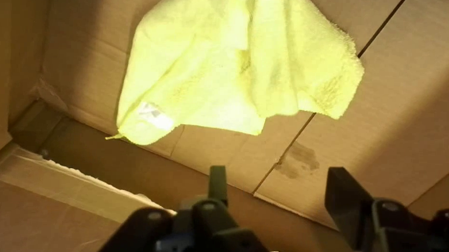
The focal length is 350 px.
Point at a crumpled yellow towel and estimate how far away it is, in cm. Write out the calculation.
Position in the image: (217, 70)
Edges: (128, 60), (352, 40)
Apparent span = sqrt((352 - 128)**2 + (60 - 40)**2) = 225 px
Actual span ~ 20.6 cm
Depth = focal length * actual span / apparent span = 350 * 20.6 / 225 = 32.0 cm
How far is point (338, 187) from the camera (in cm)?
15.4
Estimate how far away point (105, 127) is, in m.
0.416
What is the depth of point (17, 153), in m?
0.339
